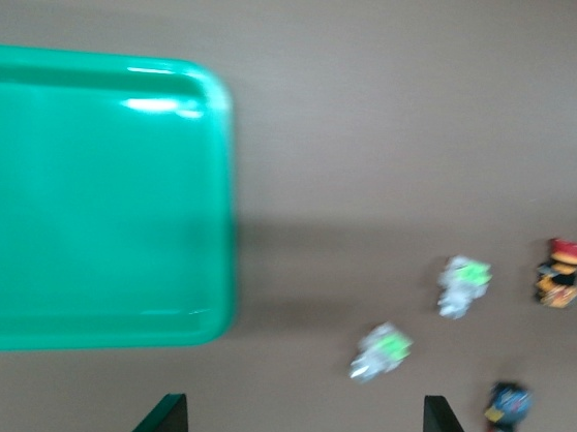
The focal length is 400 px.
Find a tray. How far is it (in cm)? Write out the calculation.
Location: (102, 197)
Edges: (116, 55), (116, 347)
Size in pixels = 347 - 55 = 292 px
Actual size ≈ 27.0 cm
Distance = focal length · actual size / size in pixels = 400 · 27.0 / 292 = 37.0 cm
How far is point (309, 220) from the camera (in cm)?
41.9
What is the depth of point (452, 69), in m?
0.404
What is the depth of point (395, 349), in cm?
43.9
